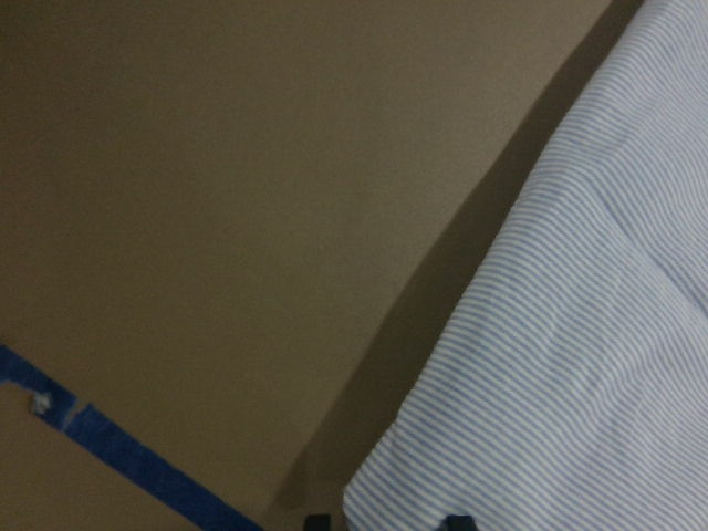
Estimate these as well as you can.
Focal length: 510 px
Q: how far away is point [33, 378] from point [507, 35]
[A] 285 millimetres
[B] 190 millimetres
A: B
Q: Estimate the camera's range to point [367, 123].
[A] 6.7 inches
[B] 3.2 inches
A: A
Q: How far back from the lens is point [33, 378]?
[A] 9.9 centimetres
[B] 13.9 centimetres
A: B
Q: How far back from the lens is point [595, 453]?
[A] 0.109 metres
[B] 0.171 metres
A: B
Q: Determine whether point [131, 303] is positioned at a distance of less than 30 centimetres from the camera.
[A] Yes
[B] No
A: A
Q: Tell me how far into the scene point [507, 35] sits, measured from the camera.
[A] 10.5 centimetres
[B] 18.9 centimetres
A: B
